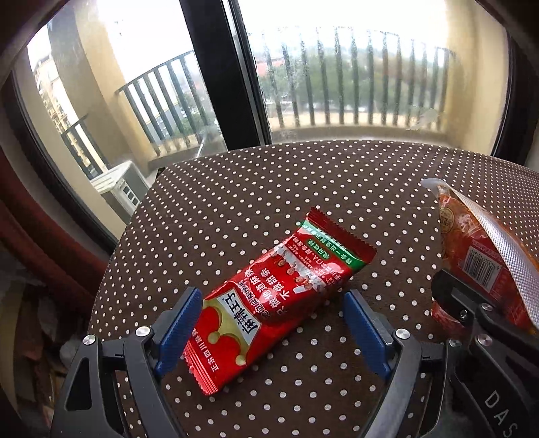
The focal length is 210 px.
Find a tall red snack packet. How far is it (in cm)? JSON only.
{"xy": [266, 300], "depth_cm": 11.2}
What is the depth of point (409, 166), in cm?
18.3
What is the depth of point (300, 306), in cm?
11.0
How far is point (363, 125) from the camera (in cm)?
39.1
